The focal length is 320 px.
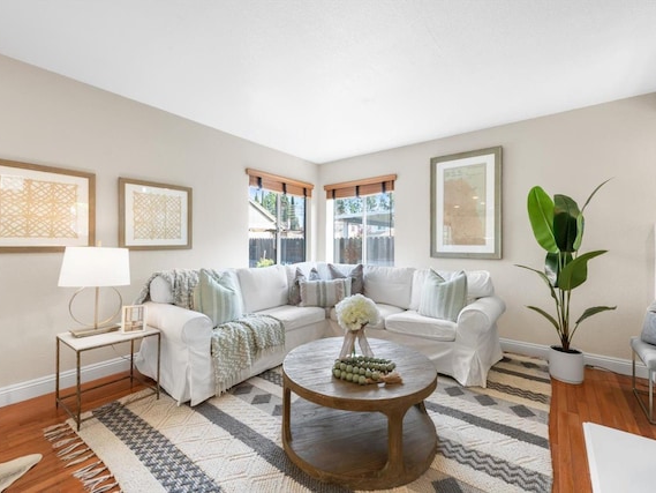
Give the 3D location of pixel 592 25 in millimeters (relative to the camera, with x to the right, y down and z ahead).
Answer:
(1580, -1316, 1905)

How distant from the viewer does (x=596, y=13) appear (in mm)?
1807

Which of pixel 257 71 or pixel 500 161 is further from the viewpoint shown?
pixel 500 161

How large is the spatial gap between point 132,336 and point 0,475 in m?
0.88

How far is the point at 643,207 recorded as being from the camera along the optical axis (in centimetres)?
274

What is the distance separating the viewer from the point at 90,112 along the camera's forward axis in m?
2.69

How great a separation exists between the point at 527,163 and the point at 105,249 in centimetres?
384

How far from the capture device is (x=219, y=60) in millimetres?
2307

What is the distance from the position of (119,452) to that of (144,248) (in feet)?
5.64

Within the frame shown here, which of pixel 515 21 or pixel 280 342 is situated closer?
pixel 515 21

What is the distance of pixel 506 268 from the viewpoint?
3380mm

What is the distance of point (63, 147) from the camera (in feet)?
8.39

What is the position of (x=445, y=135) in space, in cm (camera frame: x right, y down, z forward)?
(137, -129, 374)

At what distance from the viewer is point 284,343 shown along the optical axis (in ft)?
9.85

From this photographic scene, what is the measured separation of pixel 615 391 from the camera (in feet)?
8.04

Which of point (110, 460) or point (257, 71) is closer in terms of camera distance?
point (110, 460)

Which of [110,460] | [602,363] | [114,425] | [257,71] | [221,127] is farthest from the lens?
[221,127]

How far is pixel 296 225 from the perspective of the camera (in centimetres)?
480

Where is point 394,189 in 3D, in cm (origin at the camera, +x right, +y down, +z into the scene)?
(88, -74, 422)

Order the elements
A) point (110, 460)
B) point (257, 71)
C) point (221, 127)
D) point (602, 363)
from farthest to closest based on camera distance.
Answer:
point (221, 127), point (602, 363), point (257, 71), point (110, 460)

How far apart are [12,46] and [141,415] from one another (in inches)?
103

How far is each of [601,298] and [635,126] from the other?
1.53 m

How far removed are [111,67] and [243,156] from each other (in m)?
1.63
